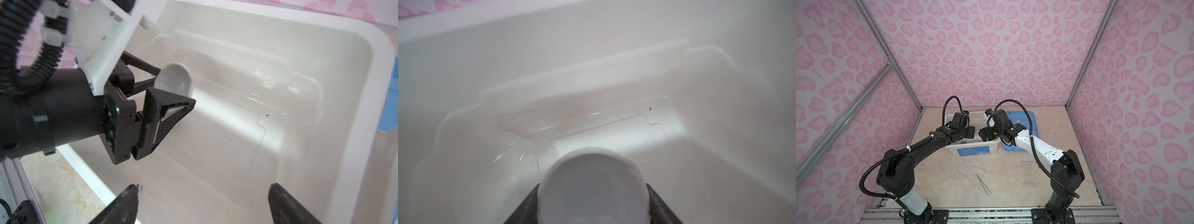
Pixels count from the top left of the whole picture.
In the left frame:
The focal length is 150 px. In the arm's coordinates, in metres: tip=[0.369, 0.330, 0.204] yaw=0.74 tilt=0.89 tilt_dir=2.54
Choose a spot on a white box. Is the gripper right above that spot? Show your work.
White box: pixel (334, 44)
Where the gripper would land: (230, 179)
Error right in the image ≈ 0.122 m
Error up in the image ≈ 0.114 m
Image right, in the arm's axes = (cos(yaw), sin(yaw)) = (cos(0.74), sin(0.74)) = (0.738, 0.674)
Image up, in the arm's axes = (-sin(yaw), cos(yaw)) = (-0.674, 0.738)
Move = error right × image right + error up × image up = 0.122 × (0.738, 0.674) + 0.114 × (-0.674, 0.738) = (0.013, 0.166) m
New position = tip + move = (0.369, 0.330) + (0.013, 0.166) = (0.382, 0.496) m
Distance to move = √(0.013² + 0.166²) = 0.167 m
Lined up (within 0.02 m)? 0.167 ≥ 0.02, so no
